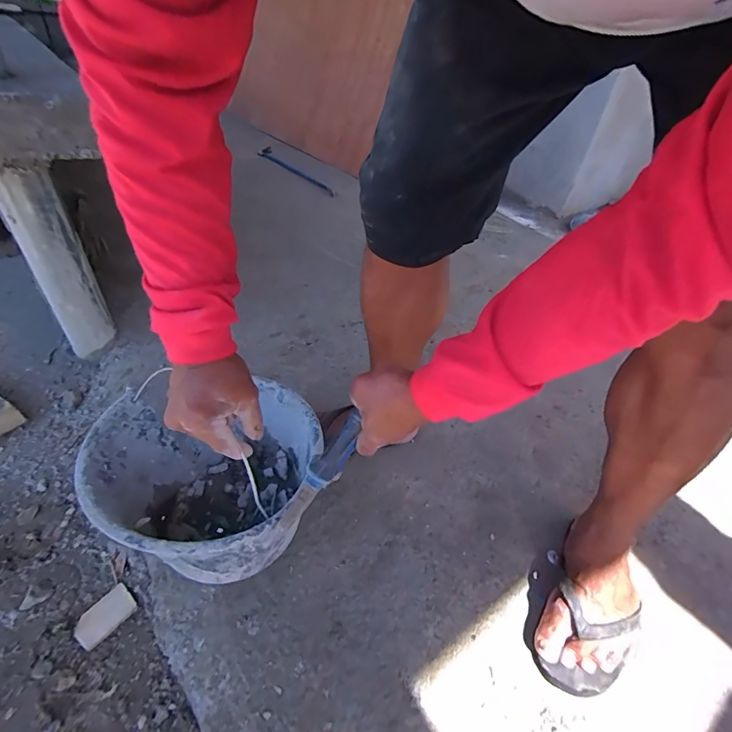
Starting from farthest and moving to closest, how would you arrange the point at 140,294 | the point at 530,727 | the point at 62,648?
the point at 140,294, the point at 62,648, the point at 530,727

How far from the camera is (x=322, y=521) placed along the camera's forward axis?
599 mm

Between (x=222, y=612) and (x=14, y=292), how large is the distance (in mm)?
1079

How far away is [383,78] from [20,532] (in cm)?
214.1

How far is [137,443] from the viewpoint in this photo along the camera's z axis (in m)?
0.552

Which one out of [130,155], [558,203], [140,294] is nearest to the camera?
[130,155]

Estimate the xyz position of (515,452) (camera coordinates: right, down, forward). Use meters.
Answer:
(0.276, 0.159, 0.729)

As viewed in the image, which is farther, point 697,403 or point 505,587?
point 505,587

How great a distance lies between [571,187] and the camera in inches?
67.66

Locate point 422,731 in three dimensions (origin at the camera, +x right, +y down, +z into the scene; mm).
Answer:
(61, 393, 425)

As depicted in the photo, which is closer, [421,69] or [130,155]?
[130,155]

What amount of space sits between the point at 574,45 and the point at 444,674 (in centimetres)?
65.5

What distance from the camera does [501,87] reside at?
14.10 inches

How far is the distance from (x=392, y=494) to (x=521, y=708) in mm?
297

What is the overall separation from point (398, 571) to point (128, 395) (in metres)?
0.447

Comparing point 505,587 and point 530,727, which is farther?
point 505,587

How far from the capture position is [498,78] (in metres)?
0.350

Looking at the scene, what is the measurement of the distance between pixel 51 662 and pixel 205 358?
45.7 cm

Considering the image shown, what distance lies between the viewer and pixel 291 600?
51.2 cm

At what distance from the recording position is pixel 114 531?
39.5 cm

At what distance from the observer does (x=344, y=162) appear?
200.7 cm

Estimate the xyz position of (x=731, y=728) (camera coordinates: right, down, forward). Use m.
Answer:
(0.417, 0.413, 0.451)

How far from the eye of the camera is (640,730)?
0.441m
